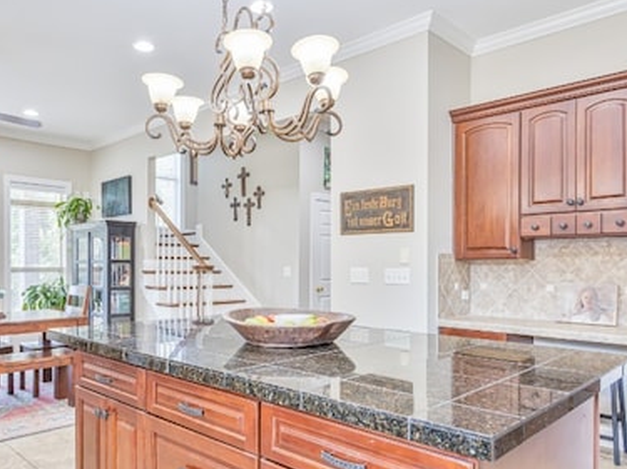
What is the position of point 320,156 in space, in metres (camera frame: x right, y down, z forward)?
(0.06, -0.97, 6.78)

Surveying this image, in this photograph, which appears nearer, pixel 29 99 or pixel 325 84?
pixel 325 84

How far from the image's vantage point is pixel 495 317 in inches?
167

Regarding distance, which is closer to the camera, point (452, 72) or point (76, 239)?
point (452, 72)

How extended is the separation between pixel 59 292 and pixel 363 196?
449cm

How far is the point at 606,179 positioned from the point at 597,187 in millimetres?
67

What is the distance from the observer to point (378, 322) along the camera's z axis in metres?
4.13

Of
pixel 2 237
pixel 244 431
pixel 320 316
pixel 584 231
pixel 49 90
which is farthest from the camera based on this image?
pixel 2 237

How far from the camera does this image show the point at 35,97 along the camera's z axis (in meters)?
5.46

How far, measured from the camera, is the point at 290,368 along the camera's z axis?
5.48 feet

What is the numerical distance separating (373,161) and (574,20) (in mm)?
1653

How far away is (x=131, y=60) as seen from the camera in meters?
4.57

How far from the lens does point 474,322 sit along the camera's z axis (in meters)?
3.89

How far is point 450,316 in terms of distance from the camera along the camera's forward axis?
4.11 metres

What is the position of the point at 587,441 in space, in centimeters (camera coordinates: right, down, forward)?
(84, 65, 171)

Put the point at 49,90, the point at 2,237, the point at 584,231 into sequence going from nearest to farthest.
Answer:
the point at 584,231, the point at 49,90, the point at 2,237

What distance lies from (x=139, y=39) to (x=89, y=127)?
3.00 meters

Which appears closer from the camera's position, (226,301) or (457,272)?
(457,272)

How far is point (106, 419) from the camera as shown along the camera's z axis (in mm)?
2064

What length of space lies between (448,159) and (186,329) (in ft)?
8.49

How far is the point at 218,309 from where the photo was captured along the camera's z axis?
6744mm

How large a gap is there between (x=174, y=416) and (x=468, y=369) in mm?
989

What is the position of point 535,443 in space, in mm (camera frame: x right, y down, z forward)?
(551, 528, 1369)
